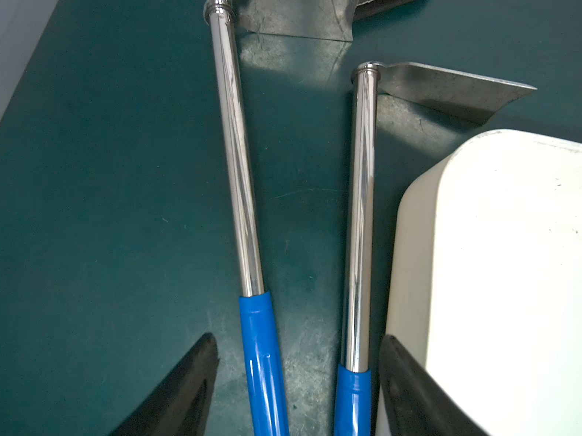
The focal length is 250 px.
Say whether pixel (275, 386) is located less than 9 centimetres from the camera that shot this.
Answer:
no
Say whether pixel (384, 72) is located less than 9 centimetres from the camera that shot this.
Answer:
no
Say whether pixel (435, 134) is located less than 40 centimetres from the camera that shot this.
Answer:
yes
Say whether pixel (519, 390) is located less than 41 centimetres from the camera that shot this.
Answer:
yes
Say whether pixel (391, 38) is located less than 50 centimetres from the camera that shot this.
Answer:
yes
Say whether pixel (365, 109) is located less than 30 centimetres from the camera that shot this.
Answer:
yes
